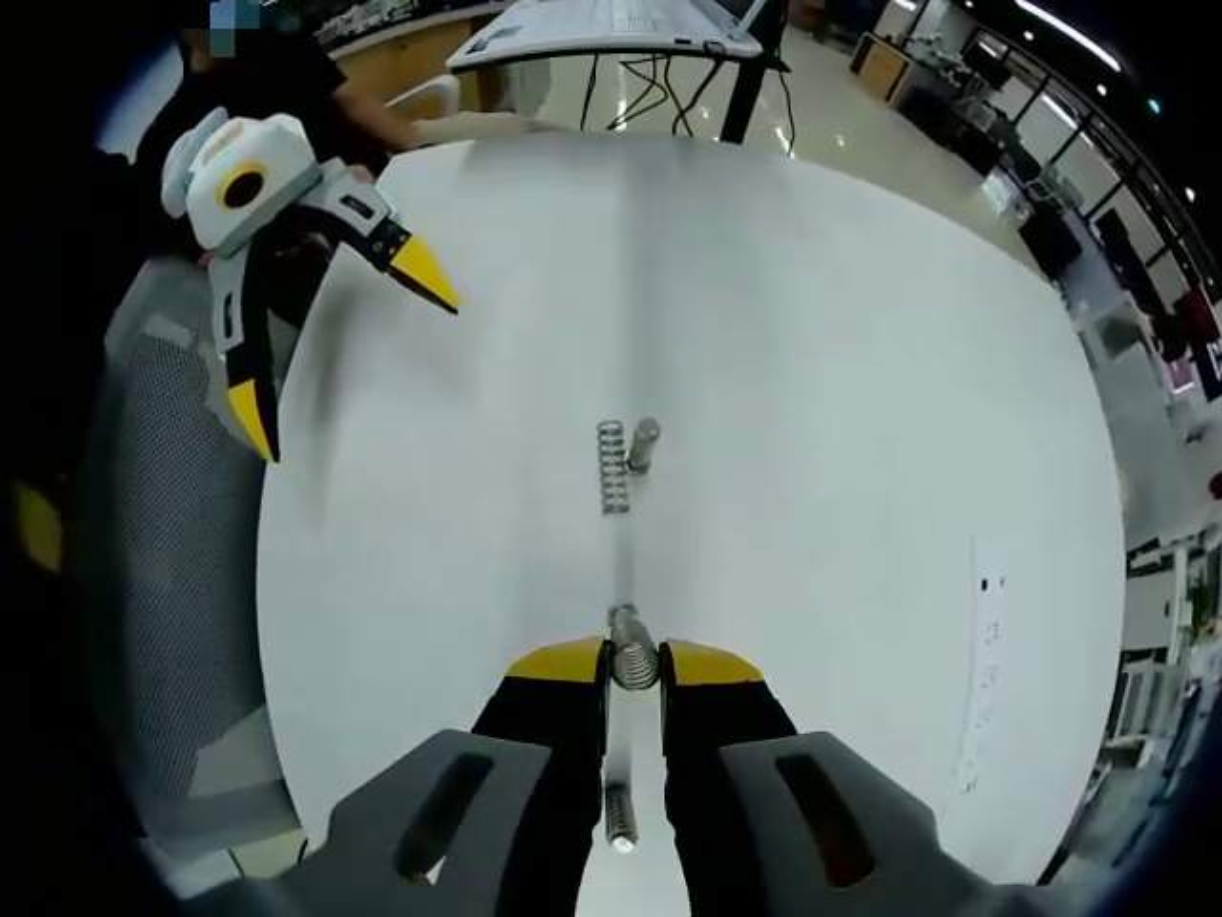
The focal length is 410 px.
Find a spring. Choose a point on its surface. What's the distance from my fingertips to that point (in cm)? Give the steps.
Where the fingertips would meet: pixel (637, 652), depth ≈ 12.5 cm
Spring: pixel (613, 476), depth ≈ 23.7 cm
Forward = object depth - fingertip depth = 23.7 - 12.5 = 11.2 cm
Right of the fingertips ≈ -1.1 cm
Down from the fingertips ≈ -5.6 cm
Distance = √(forward² + right² + down²) = √(11.2² + (-1.1)² + (-5.6)²) = 12.6 cm
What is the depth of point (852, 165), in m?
1.713
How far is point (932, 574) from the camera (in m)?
0.236
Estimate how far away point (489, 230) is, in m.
0.283
